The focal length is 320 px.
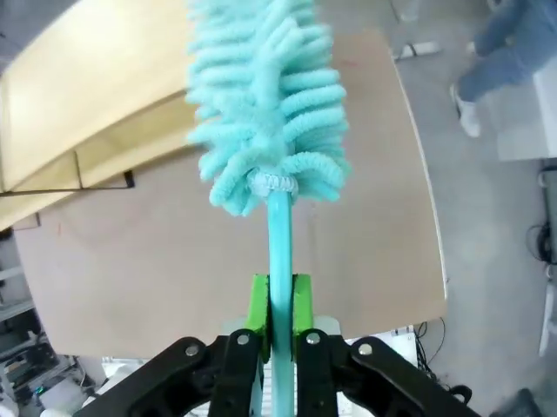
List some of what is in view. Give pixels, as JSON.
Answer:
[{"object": "turquoise fluffy duster", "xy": [260, 105]}]

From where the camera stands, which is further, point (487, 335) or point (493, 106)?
point (487, 335)

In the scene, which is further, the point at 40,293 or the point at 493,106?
the point at 493,106

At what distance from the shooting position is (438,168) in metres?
1.333

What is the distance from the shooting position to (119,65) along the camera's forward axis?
0.269m

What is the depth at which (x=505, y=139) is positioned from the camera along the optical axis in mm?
1196

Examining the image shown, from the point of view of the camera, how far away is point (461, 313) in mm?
1387

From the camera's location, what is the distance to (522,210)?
1.258 meters

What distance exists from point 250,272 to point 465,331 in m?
1.404

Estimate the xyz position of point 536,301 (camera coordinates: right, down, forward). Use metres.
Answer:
(1.454, 0.495, 1.282)

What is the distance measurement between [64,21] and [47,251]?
2.401 feet

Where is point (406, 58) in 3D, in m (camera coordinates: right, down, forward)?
(0.610, -0.743, 1.284)

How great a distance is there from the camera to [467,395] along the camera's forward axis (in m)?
1.413

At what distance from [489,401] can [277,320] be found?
85.73 inches

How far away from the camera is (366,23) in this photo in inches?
49.84

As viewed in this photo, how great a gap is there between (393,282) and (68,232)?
822mm

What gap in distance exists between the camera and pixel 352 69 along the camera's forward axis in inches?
21.20

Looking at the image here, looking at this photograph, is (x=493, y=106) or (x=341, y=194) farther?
(x=493, y=106)
